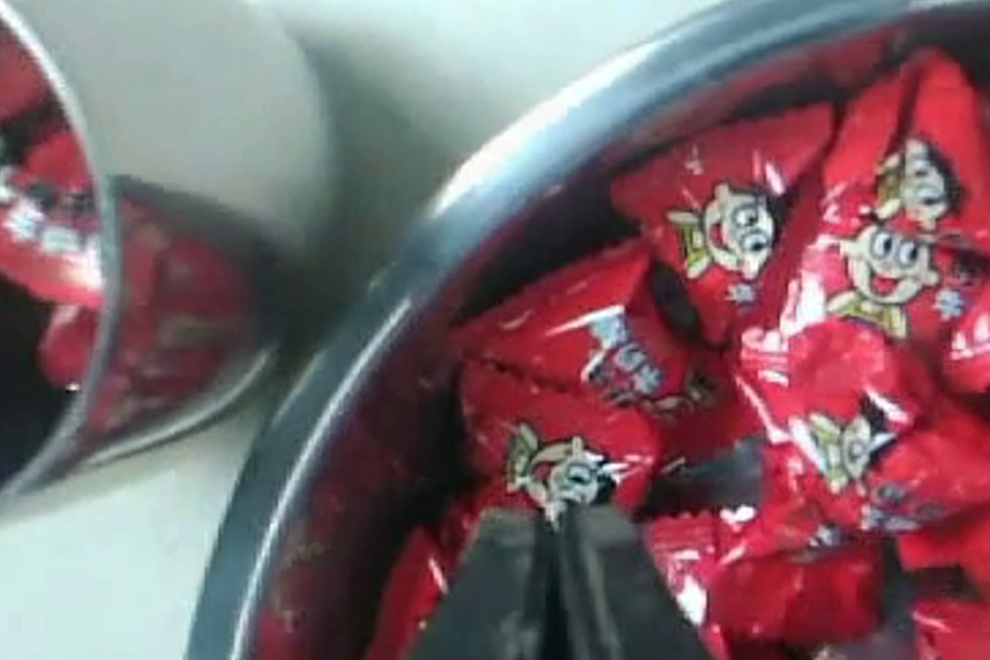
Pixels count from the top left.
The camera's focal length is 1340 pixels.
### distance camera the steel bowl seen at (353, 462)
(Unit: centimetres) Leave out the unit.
18

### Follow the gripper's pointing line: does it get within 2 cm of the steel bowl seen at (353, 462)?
no

